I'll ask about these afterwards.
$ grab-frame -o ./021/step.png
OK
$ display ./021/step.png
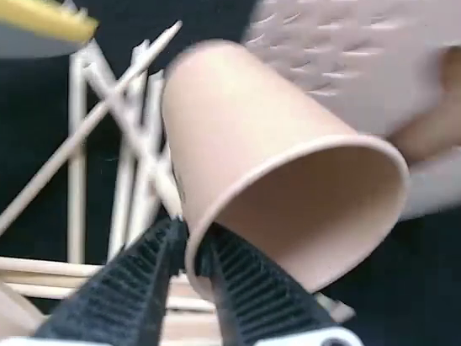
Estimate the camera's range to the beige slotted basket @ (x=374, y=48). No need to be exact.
154 mm.
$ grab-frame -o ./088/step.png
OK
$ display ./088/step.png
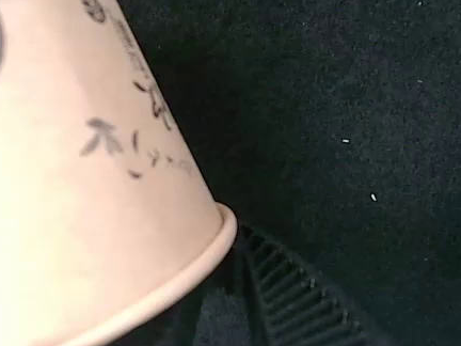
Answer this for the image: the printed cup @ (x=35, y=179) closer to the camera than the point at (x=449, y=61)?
Yep.
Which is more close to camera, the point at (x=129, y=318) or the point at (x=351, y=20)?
The point at (x=129, y=318).
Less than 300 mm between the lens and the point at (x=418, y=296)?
Yep.
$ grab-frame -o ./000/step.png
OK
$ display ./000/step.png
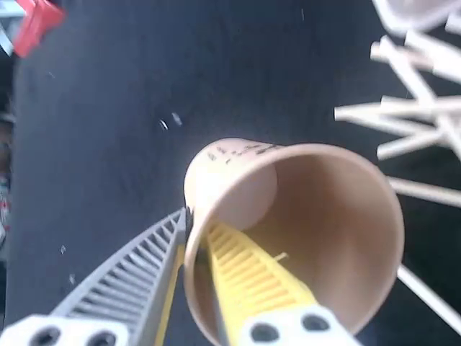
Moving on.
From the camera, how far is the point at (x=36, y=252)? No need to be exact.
413 mm.
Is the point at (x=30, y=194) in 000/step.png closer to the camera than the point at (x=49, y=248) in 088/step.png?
Nope.
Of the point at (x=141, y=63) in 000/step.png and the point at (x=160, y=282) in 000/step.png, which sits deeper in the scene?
The point at (x=141, y=63) in 000/step.png.
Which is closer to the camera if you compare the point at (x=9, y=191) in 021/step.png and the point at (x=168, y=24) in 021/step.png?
The point at (x=9, y=191) in 021/step.png.
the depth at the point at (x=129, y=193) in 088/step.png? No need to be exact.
93 mm.
